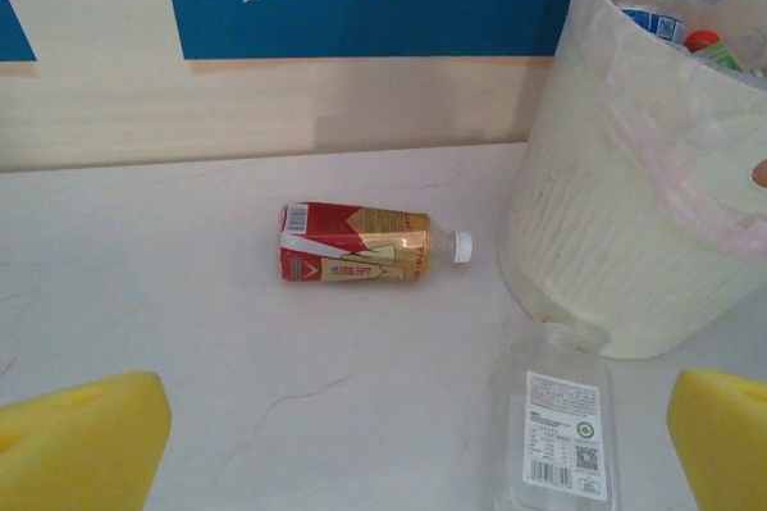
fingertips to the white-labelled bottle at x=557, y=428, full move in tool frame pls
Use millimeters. right by 107, then down by 239, then forward by 199
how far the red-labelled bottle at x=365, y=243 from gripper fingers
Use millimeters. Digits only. 361
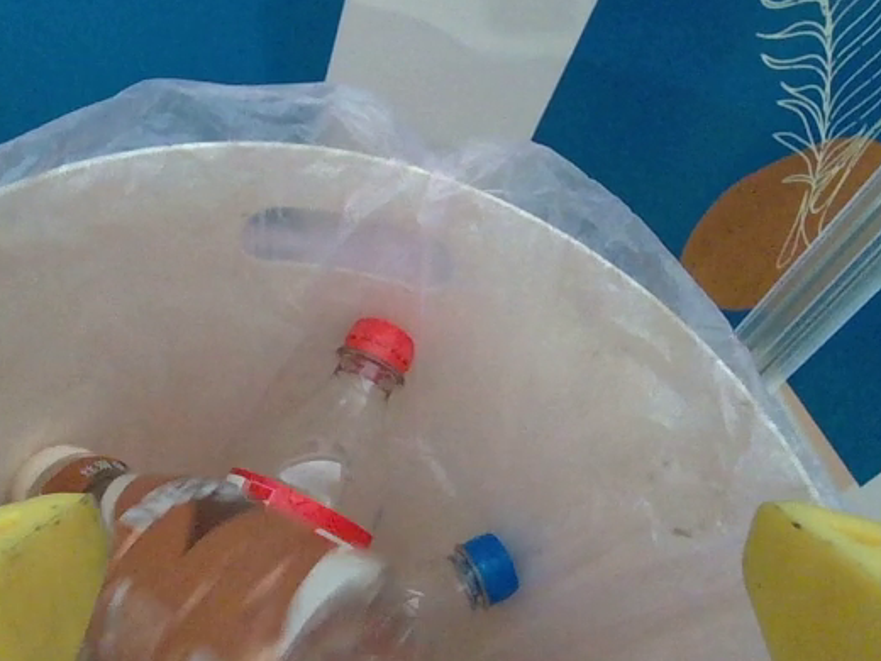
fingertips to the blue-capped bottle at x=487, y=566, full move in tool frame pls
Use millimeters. right by 30, then down by 179, then forward by 148
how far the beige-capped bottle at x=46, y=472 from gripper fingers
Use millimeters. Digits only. 197
